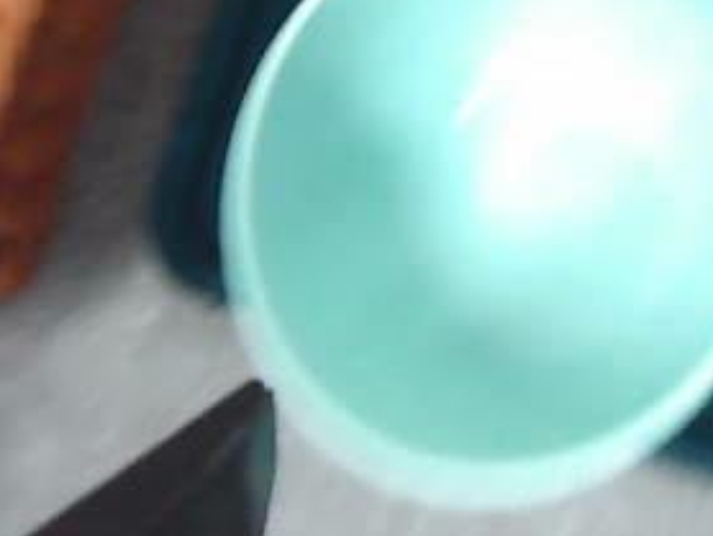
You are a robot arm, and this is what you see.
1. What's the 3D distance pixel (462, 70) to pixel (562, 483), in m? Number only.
0.107
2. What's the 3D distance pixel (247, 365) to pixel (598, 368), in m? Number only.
0.108
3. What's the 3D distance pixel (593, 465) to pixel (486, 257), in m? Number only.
0.079
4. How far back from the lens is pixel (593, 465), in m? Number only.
0.207
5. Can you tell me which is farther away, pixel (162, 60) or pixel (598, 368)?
pixel (162, 60)
